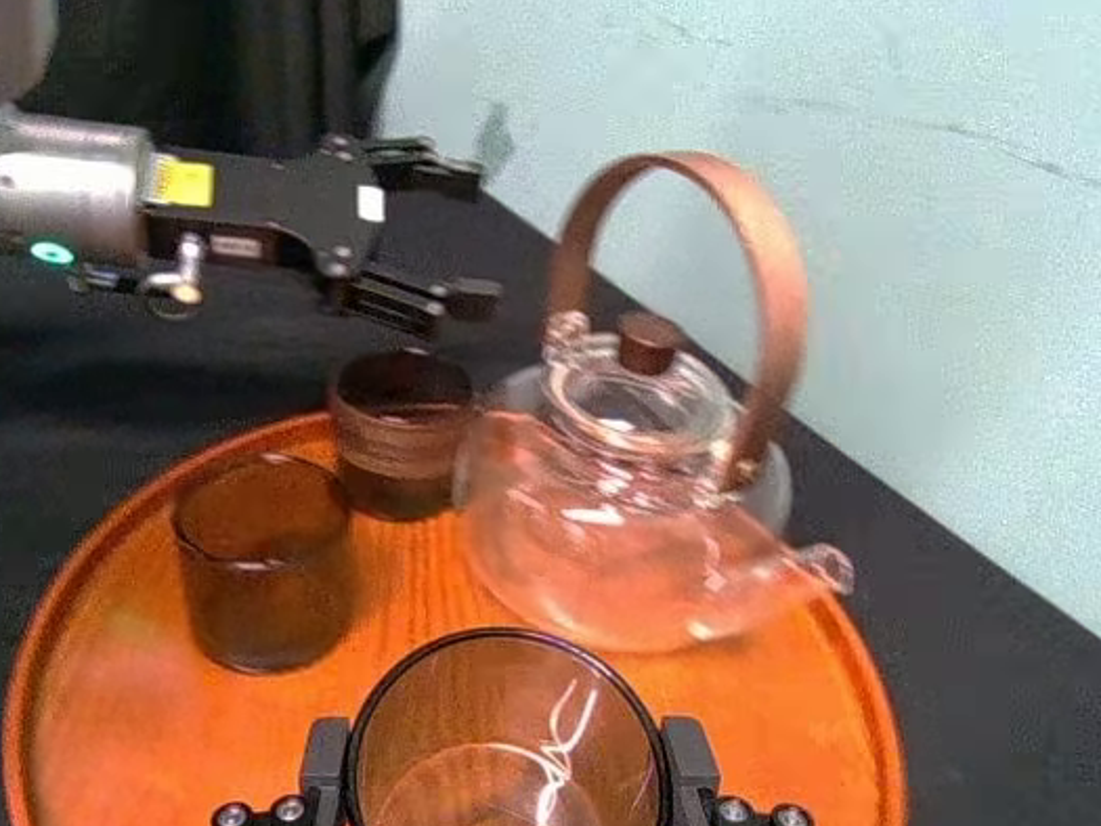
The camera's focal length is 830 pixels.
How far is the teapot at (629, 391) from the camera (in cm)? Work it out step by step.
Physical span ≈ 18.6 cm
Opposite edges: (595, 179), (672, 647)
Span in the image = √((672 − 595)² + (647 − 179)²) = 474 px
Distance from the camera = focal length × physical span ÷ span in the image = 830 × 18.6 ÷ 474 = 32.6 cm
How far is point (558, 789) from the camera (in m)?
0.203
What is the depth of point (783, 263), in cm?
26.0
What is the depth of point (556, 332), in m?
0.367
